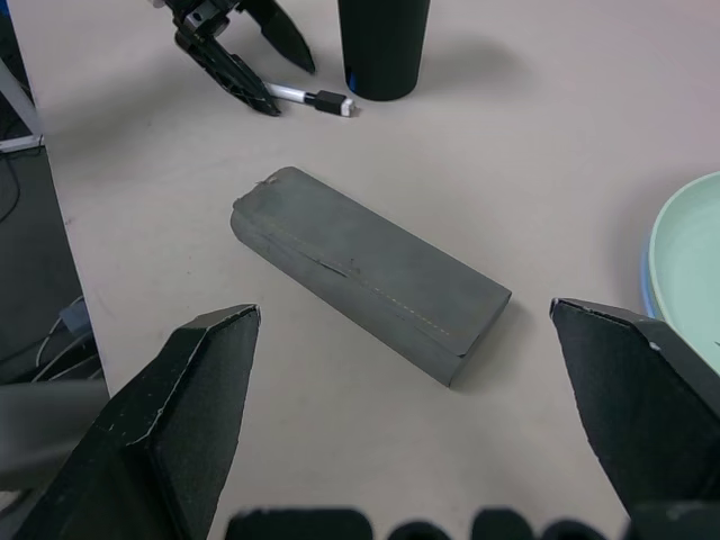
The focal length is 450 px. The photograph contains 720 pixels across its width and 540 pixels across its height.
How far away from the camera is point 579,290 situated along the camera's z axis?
0.243 m

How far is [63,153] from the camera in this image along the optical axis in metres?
0.325

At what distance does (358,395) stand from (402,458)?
35 millimetres

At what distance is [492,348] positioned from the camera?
0.744 ft

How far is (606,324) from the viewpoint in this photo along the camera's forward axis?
0.082 metres

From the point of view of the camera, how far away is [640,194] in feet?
0.939

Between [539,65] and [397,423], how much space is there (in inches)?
12.93

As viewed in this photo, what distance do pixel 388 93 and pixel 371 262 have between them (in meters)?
0.173

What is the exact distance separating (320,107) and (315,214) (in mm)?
129

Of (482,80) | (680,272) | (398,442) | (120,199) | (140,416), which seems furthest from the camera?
(482,80)

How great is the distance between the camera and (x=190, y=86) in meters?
0.367

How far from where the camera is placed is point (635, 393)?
74mm

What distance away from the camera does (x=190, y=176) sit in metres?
0.307

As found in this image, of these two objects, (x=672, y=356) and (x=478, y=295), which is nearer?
(x=672, y=356)

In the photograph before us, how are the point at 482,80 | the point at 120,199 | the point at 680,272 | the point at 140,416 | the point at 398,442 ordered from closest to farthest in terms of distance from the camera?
1. the point at 140,416
2. the point at 398,442
3. the point at 680,272
4. the point at 120,199
5. the point at 482,80

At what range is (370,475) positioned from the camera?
19.4cm

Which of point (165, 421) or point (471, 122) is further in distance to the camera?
point (471, 122)

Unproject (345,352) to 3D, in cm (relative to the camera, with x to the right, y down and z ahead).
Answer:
(-0.4, 4.3, 22.9)

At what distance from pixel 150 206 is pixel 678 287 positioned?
0.323 meters

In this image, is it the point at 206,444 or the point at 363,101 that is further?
the point at 363,101

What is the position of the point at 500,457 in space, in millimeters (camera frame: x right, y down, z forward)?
(66, 84, 197)

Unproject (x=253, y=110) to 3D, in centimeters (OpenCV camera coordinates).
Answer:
(-7.9, -12.6, 34.8)

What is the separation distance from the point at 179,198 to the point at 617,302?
0.899 feet
